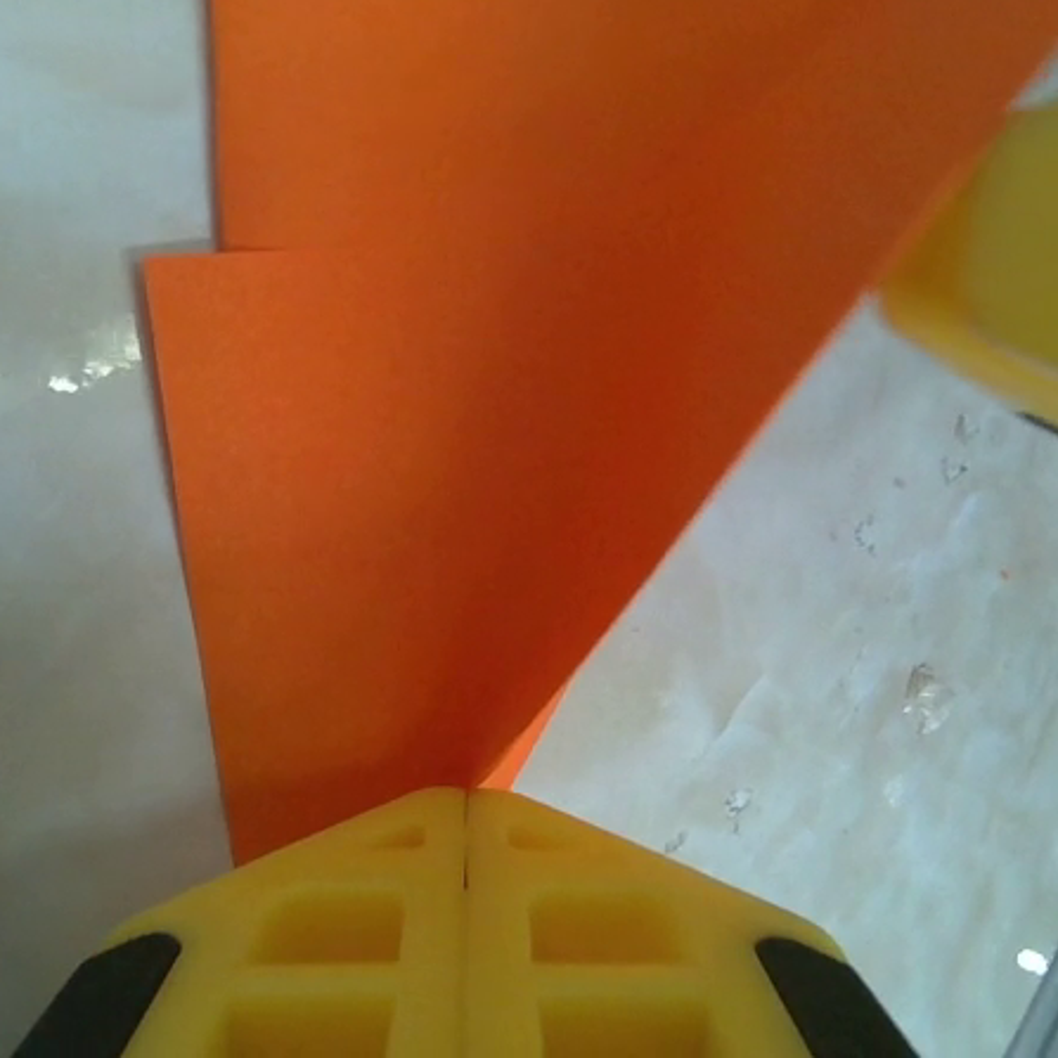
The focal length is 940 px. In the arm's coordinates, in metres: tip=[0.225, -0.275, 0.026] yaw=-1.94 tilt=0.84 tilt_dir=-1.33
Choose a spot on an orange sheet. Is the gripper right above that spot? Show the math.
Orange sheet: at (566, 181)
Spot straight below the gripper: (402, 809)
Error right in the picture ≈ 0.016 m
Error up in the picture ≈ 0.069 m
Picture right, in the arm's axes = (cos(yaw), sin(yaw)) = (cos(-1.94), sin(-1.94)) = (-0.361, -0.933)
Picture up, in the arm's axes = (-sin(yaw), cos(yaw)) = (0.933, -0.361)
Move = error right * picture right + error up * picture up = 0.016 * (-0.361, -0.933) + 0.069 * (0.933, -0.361) = (0.059, -0.040) m
New position = tip + move = (0.225, -0.275) + (0.059, -0.040) = (0.284, -0.315) m
Length of the move = sqrt(0.059^2 + (-0.040)^2) = 0.071 m
Lined up (within 0.02 m)? 0.071 >= 0.02, so no
